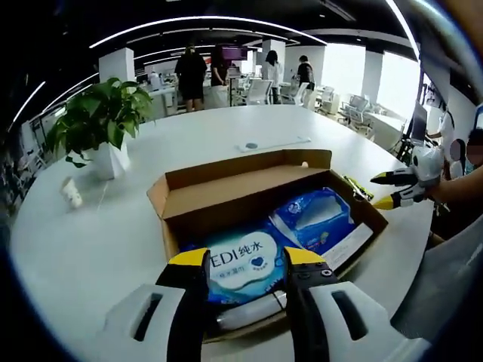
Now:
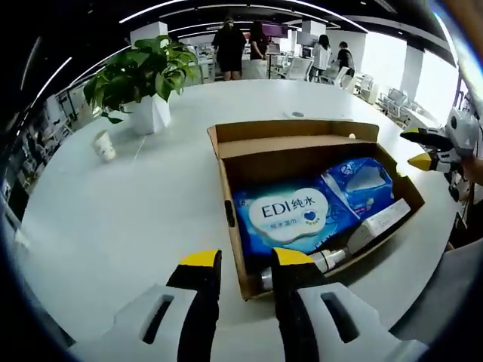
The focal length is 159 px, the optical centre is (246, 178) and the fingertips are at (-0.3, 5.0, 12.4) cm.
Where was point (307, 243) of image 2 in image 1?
[257, 287]
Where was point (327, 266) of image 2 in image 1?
[280, 305]
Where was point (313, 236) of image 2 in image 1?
[263, 280]
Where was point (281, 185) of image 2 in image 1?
[228, 232]
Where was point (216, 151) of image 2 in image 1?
[158, 212]
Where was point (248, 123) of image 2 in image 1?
[196, 167]
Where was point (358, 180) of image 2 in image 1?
[310, 214]
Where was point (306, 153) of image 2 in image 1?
[251, 198]
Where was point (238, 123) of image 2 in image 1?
[186, 169]
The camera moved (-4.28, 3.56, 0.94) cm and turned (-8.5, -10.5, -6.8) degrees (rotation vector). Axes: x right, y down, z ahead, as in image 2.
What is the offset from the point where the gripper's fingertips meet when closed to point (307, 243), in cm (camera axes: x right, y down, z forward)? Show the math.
In image 1: (257, 287)
Lens distortion: too large to triangulate
Depth by eye ≈ 17.0 cm
Right of the camera ≈ 7.3 cm
Down from the camera ≈ 7.7 cm
Offset = (right, down, depth) - fingertips = (7.3, 7.7, 17.0) - (-0.3, 5.0, 12.4) = (7.6, 2.7, 4.6) cm
Between the fingers? no
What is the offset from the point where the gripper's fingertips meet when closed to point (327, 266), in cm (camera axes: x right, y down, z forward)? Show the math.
In image 1: (280, 305)
Lens distortion: too large to triangulate
Depth by eye ≈ 14.9 cm
Right of the camera ≈ 9.6 cm
Down from the camera ≈ 10.4 cm
Offset = (right, down, depth) - fingertips = (9.6, 10.4, 14.9) - (-0.3, 5.0, 12.4) = (9.9, 5.4, 2.5) cm
Between the fingers? no
